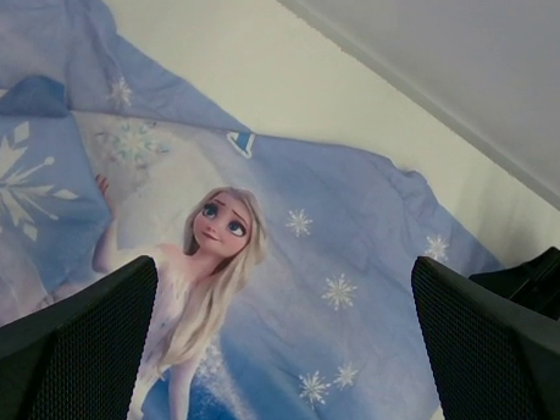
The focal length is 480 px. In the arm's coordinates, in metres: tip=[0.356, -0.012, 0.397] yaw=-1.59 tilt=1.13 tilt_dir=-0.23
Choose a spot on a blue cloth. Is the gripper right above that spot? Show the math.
Blue cloth: pixel (312, 404)
Going straight down, the gripper lands at: (139, 299)
Error right in the picture ~ 0.191 m
Error up in the picture ~ -0.114 m
Picture right, in the arm's axes = (cos(yaw), sin(yaw)) = (cos(-1.59), sin(-1.59)) = (-0.019, -1.000)
Picture up, in the arm's axes = (-sin(yaw), cos(yaw)) = (1.000, -0.019)
Move = error right * picture right + error up * picture up = 0.191 * (-0.019, -1.000) + (-0.114) * (1.000, -0.019) = (-0.118, -0.189) m
New position = tip + move = (0.356, -0.012) + (-0.118, -0.189) = (0.238, -0.201) m
Distance to move = sqrt((-0.118)**2 + (-0.189)**2) = 0.223 m
Lined up (within 0.02 m)? 0.223 >= 0.02, so no
